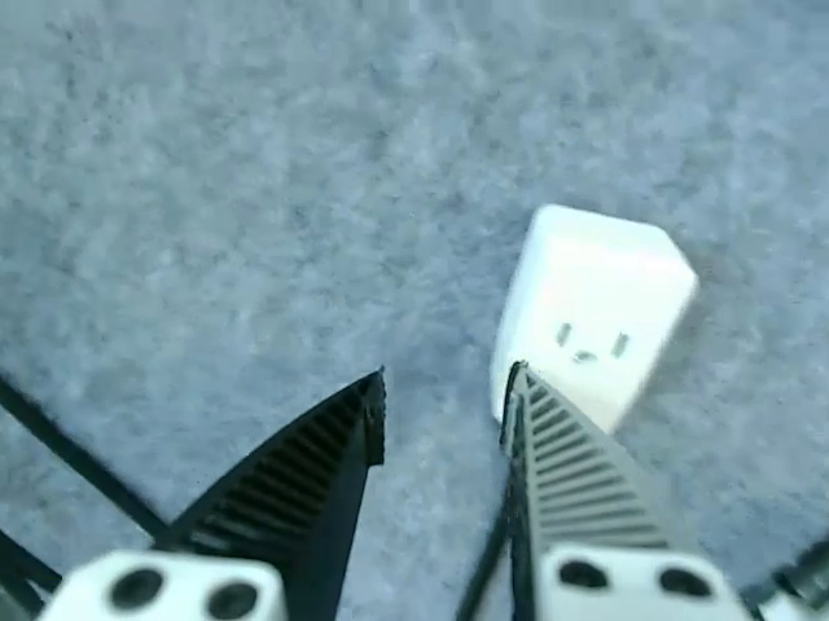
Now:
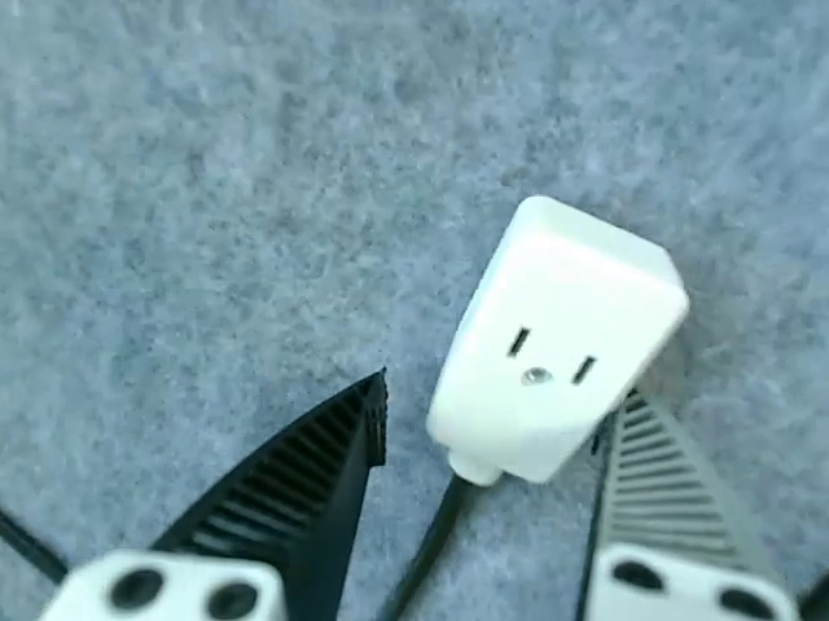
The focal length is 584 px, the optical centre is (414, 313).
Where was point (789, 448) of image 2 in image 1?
[782, 402]
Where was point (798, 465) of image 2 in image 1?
[785, 415]
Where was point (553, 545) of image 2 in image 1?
hidden
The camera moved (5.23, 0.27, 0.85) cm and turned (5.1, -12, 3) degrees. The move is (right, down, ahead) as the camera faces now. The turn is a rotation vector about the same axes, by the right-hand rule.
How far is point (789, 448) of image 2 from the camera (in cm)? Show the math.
In image 1: (782, 402)
Lens distortion: small
Corrected for the turn = (782, 402) rotated by (-5.1, 12, -3) degrees = (999, 451)
Parallax in x = 999 - 789 = 210 px
Pixels from centre = 999 - 414 = 585 px
Depth = (focal length × move right - pixels from centre × move ahead) / parallax = (584 × 5.23 - 585 × 0.85) / 210 = (3054.32 - 497.25) / 210 = 2557.07 / 210 = 12.2 cm
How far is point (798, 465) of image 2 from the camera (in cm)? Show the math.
In image 1: (785, 415)
Lens distortion: small
Corrected for the turn = (785, 415) rotated by (-5.1, 12, -3) degrees = (1005, 467)
Parallax in x = 1005 - 798 = 207 px
Pixels from centre = 1005 - 414 = 591 px
Depth = (focal length × move right - pixels from centre × move ahead) / parallax = (584 × 5.23 - 591 × 0.85) / 207 = (3054.32 - 502.35) / 207 = 2551.97 / 207 = 12.3 cm
